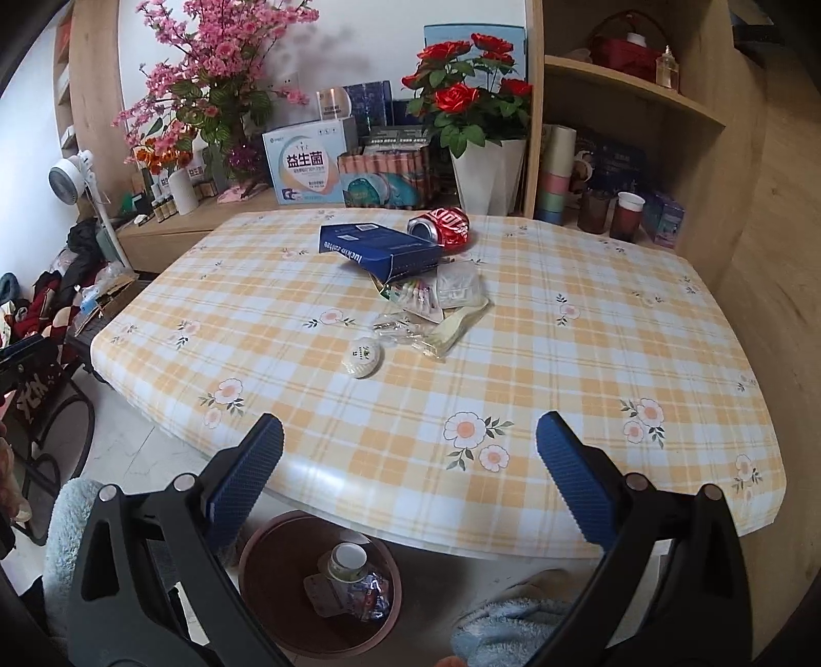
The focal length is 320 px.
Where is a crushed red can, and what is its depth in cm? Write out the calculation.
Position in the image: (446, 228)
Opposite edges: (407, 230), (469, 230)
Apparent size = 469 - 407 = 62 px
True size ~ 10.4 cm
Distance = focal length * true size / apparent size = 320 * 10.4 / 62 = 53.7 cm
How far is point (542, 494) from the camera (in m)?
0.23
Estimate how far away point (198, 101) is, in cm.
69.8
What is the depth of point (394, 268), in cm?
38.8
